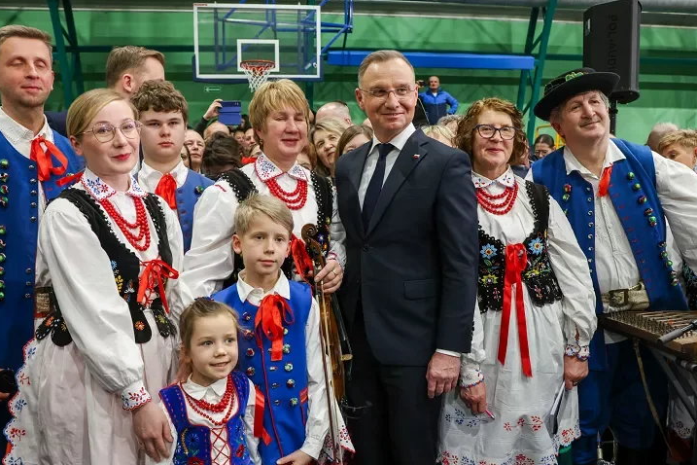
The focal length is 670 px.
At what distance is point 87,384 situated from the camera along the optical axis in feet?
7.00

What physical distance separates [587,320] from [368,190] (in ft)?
3.39

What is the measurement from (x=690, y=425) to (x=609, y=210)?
1051 mm

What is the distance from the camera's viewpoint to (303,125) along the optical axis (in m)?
2.61

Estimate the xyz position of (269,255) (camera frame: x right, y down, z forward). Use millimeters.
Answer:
(-275, 80, 2340)

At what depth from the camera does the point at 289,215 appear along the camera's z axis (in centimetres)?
239

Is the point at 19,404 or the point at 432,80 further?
the point at 432,80

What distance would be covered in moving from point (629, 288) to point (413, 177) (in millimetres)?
1122

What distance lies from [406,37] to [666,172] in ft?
25.8

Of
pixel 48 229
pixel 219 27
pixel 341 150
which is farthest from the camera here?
pixel 219 27

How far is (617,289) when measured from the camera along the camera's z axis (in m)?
2.83

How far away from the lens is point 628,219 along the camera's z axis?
2.83 meters

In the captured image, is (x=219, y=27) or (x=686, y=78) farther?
(x=686, y=78)

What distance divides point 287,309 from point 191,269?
0.38 metres

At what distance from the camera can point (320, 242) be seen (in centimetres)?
262

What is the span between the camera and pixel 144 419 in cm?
210

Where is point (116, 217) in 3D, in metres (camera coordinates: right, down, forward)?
(-0.76, -0.05, 2.22)

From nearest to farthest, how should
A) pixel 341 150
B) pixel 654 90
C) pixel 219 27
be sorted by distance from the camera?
pixel 341 150 → pixel 219 27 → pixel 654 90

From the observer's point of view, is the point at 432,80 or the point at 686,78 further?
the point at 686,78

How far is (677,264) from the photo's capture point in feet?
9.78

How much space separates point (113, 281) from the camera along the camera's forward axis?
6.96ft

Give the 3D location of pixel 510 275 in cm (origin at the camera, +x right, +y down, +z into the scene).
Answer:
(65, 17, 267)

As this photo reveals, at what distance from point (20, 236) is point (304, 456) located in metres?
1.34
